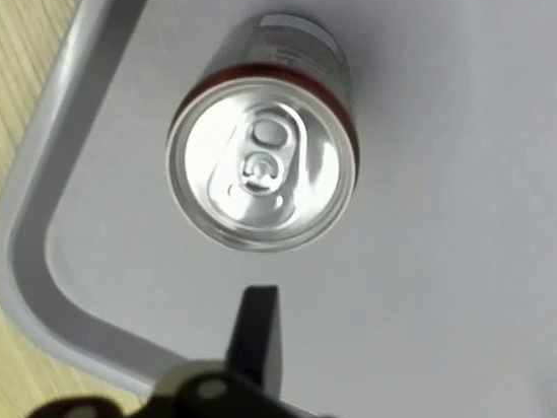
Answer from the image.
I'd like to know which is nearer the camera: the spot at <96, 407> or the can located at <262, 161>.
The spot at <96, 407> is closer to the camera.
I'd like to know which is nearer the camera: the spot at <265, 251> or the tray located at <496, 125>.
The spot at <265, 251> is closer to the camera.
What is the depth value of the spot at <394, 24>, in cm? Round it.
Close to 30 cm.
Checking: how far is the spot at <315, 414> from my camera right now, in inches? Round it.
Looks like 15 in.
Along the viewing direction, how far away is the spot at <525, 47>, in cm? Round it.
Roughly 30 cm.
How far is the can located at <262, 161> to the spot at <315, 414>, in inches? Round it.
Approximately 8 in.
